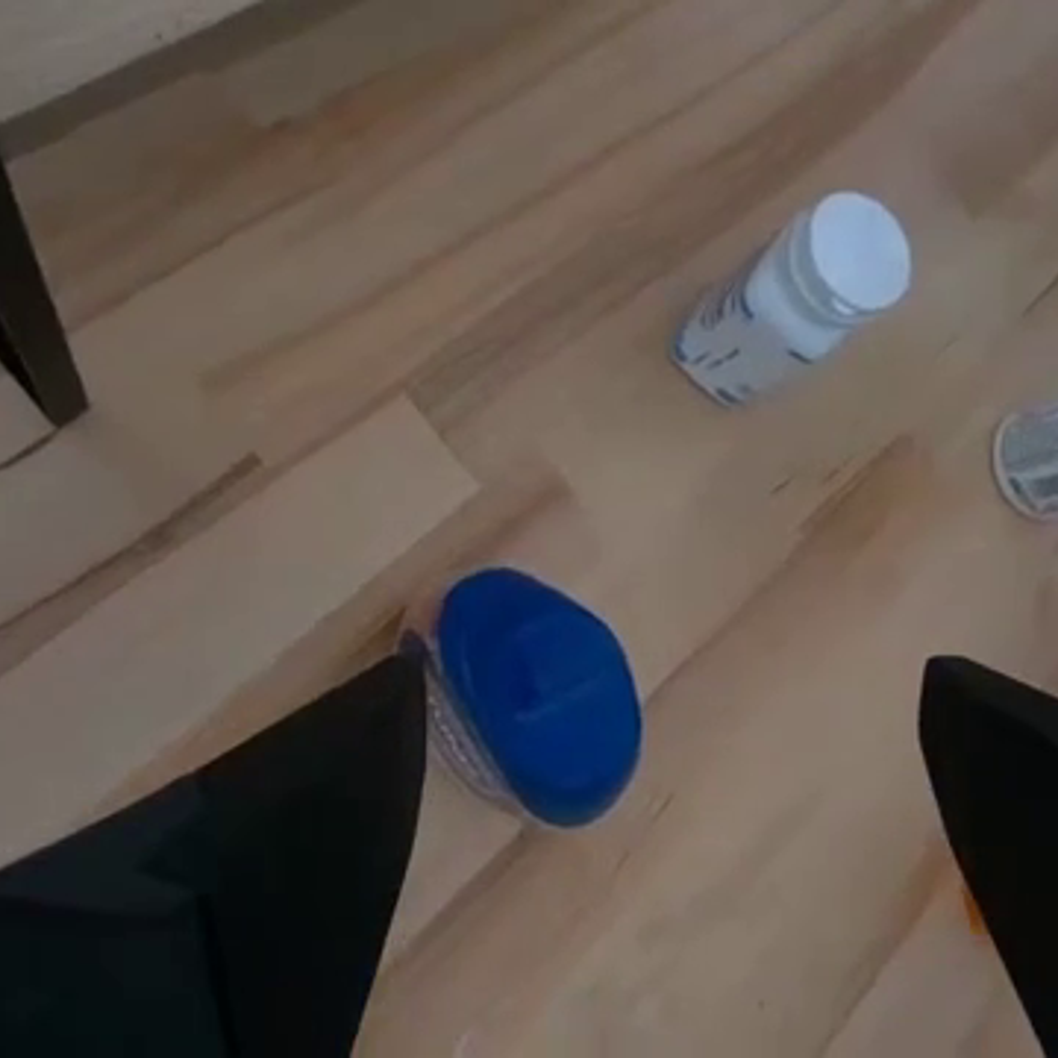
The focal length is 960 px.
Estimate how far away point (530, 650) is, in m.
0.226
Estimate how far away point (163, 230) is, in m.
0.295
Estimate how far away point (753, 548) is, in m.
0.361
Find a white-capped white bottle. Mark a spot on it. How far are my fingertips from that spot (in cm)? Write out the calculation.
Where the fingertips would meet: at (688, 705), depth ~ 11.0 cm
White-capped white bottle: at (833, 268), depth ~ 29.0 cm
Forward = object depth - fingertip depth = 29.0 - 11.0 = 18.0 cm
Right of the fingertips ~ 6.1 cm
Down from the fingertips ~ -10.1 cm
Total distance = sqrt(forward**2 + right**2 + down**2) = sqrt(18.0**2 + 6.1**2 + (-10.1)**2) = 21.5 cm
